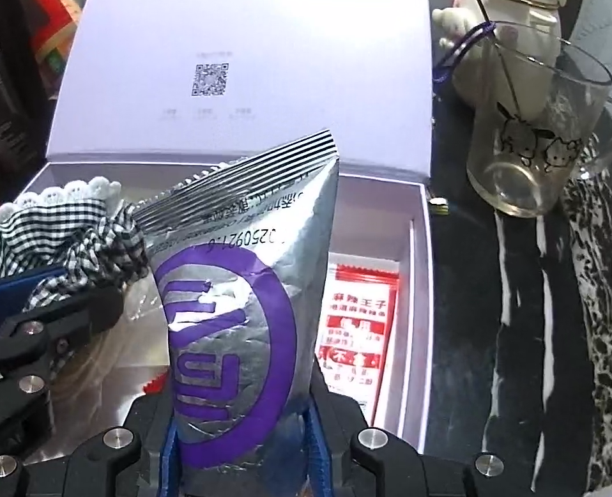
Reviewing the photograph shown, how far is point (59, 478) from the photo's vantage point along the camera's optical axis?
59mm

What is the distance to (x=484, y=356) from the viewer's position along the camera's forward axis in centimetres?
17.9

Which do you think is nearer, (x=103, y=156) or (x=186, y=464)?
(x=186, y=464)

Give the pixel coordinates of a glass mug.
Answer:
(534, 143)

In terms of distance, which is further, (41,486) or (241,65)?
(241,65)

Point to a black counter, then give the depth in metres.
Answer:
(540, 308), 0.195 metres

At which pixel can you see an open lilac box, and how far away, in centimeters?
(420, 334), 13.6 centimeters

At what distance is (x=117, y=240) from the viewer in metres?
0.140

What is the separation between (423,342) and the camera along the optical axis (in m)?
0.129

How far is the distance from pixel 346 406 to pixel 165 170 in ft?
0.503

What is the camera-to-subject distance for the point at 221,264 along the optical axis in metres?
0.082

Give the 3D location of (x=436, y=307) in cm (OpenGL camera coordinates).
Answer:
(6.9, -3.0, -19.9)

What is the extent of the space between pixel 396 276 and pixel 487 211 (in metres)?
0.097

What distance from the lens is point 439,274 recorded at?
212 mm

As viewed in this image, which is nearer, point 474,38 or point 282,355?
point 282,355

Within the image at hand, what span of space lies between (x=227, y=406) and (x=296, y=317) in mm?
24

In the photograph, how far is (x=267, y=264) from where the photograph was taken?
0.081 metres

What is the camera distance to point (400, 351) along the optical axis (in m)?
0.161

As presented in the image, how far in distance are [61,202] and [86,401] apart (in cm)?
9.6

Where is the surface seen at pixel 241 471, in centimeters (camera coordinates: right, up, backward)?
(-1.3, -5.1, -7.8)
